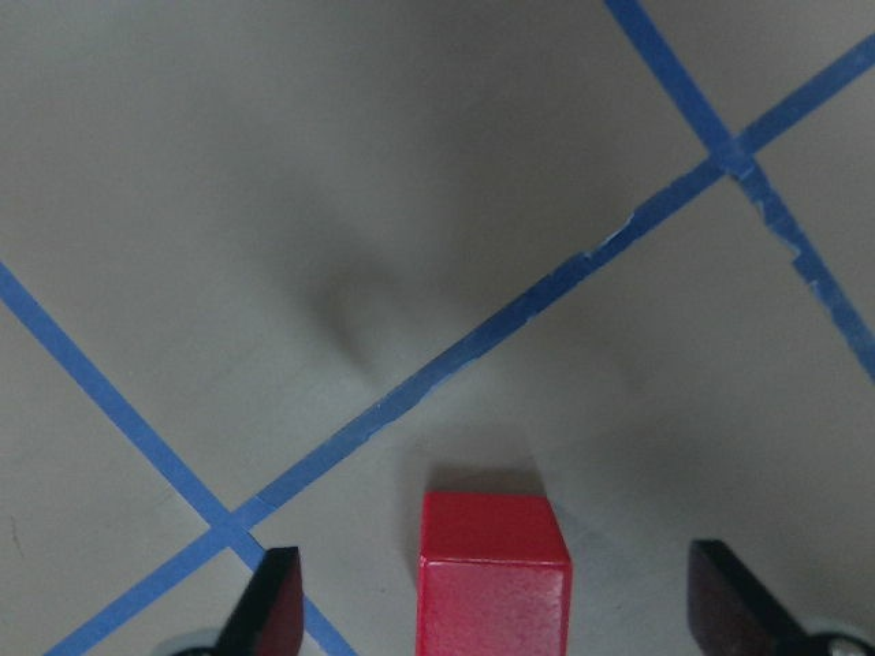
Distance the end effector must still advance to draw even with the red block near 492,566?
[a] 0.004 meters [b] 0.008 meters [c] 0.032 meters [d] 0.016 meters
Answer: [c]
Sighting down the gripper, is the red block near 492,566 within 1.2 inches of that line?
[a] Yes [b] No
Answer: [a]
